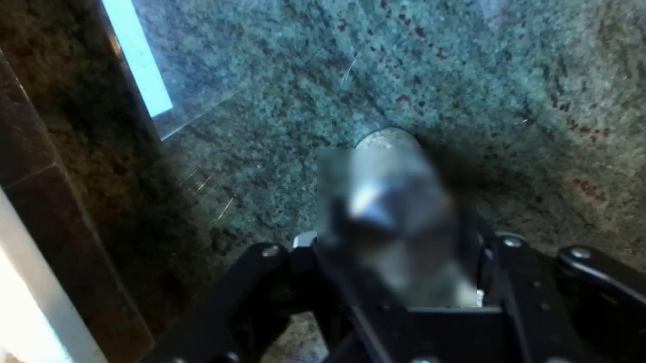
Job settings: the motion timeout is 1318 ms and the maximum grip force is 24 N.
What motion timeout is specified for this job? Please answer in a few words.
1318 ms
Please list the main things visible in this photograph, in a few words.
Speckled stone surface, blurred silvery object, black gripper parts
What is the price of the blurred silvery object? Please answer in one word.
Unknown
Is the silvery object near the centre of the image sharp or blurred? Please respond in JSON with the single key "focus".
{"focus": "blurred"}
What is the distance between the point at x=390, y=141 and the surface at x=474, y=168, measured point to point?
Roughly 2.5 in
